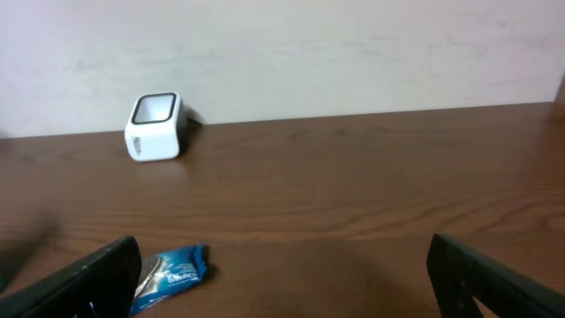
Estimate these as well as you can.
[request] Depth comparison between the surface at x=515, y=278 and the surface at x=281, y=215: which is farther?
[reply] The surface at x=281, y=215.
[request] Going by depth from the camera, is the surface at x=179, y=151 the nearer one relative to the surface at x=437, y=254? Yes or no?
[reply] No.
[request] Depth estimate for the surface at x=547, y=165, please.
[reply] Approximately 0.418m.
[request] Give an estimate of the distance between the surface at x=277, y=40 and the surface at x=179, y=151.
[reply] Approximately 0.278m.
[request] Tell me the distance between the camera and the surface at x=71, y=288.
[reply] Approximately 0.065m.
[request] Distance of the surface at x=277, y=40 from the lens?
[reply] Approximately 0.546m.
